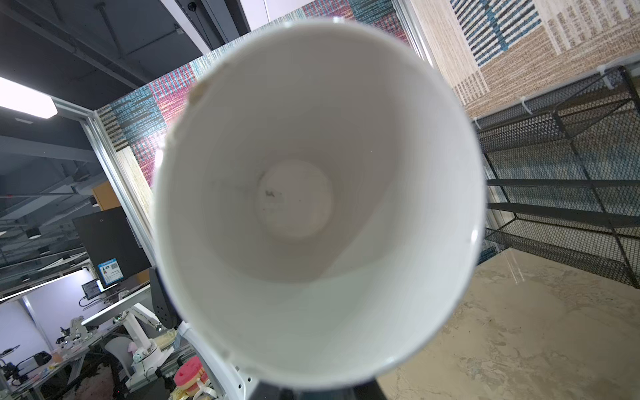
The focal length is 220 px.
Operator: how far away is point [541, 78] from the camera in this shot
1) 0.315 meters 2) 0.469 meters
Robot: 2)
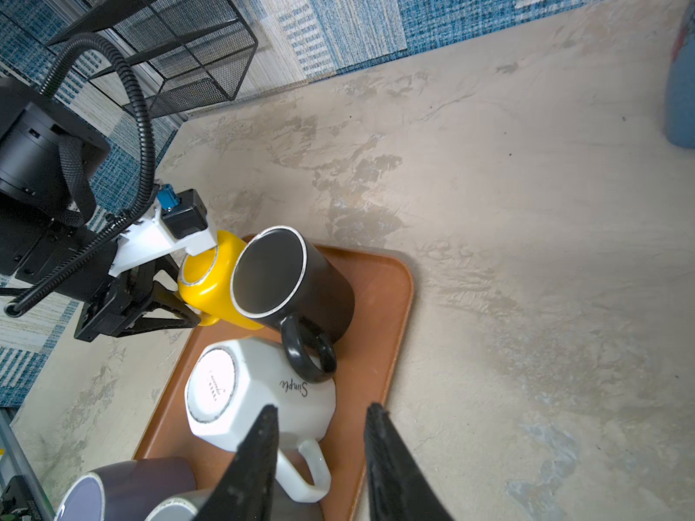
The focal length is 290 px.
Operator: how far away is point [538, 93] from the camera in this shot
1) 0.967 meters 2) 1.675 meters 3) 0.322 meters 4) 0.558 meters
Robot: 3)
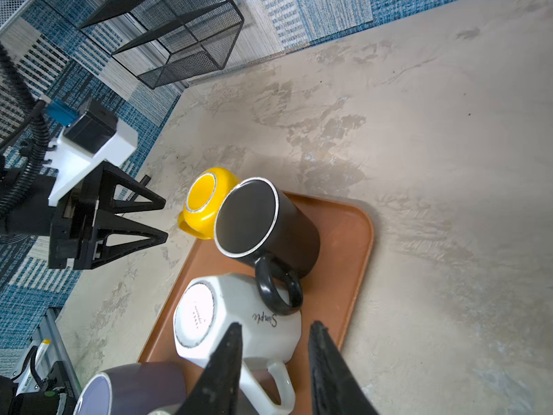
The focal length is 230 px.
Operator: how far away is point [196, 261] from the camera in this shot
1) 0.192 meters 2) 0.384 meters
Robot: 2)
